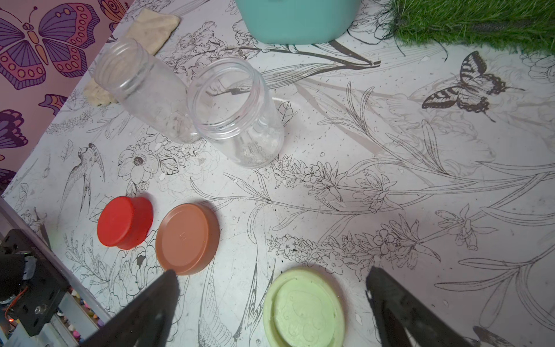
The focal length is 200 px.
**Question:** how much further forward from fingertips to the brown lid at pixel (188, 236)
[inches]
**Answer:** 4.8 inches

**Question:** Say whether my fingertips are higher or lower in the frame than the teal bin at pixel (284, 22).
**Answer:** lower

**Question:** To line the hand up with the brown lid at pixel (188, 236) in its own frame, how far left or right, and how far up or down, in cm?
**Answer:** left by 10.8 centimeters and down by 9.2 centimeters

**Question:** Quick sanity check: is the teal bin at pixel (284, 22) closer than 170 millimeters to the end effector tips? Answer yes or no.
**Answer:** no

